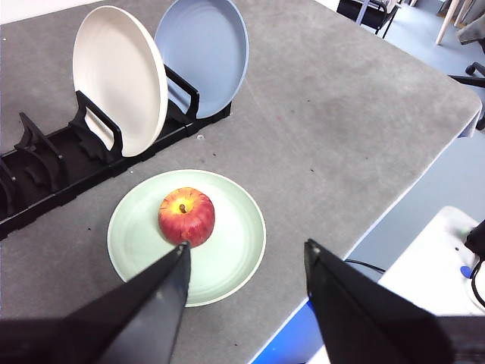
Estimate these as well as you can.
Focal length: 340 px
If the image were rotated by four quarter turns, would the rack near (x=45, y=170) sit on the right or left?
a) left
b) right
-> a)
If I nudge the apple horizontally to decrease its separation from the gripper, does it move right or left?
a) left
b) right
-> b)
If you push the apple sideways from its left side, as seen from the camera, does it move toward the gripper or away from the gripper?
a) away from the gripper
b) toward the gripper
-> b)
